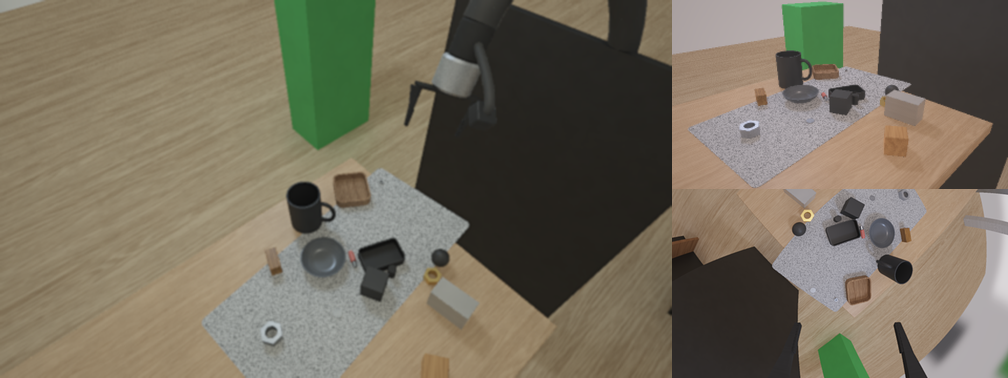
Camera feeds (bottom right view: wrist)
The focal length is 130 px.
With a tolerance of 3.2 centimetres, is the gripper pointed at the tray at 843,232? yes
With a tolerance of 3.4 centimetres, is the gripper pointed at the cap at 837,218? no
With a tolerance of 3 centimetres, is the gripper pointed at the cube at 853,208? no
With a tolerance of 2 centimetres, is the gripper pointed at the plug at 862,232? no
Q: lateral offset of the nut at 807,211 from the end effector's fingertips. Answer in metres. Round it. left by 0.11 metres
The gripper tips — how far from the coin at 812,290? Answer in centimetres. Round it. 31 centimetres
